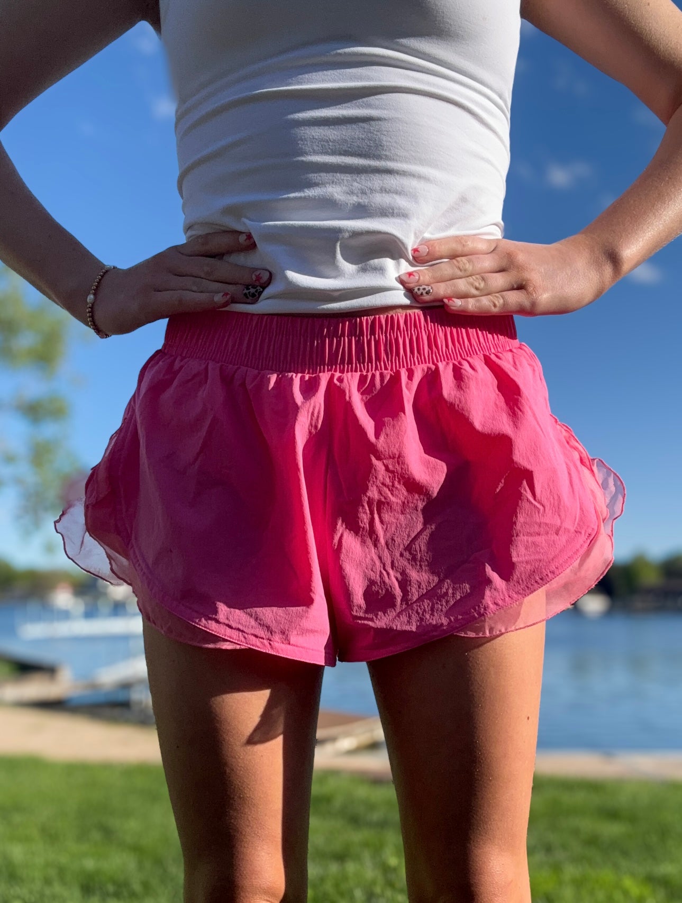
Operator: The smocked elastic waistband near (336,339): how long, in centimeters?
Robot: 26.9 cm
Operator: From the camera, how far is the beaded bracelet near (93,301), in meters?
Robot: 1.128 m
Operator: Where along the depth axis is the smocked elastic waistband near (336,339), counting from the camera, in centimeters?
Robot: 101.1 cm
